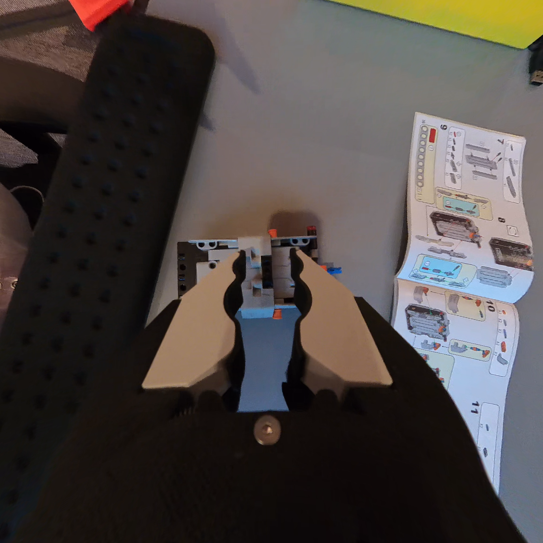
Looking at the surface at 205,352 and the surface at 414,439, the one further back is the surface at 205,352.
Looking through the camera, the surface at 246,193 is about 8.7 in away.
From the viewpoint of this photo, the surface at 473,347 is 8.4 in away.
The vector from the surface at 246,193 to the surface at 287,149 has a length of 2.5 in.
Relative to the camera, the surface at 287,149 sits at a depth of 9.0 in.
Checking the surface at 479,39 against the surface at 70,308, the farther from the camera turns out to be the surface at 479,39.
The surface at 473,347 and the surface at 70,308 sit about 13.9 in from each other.
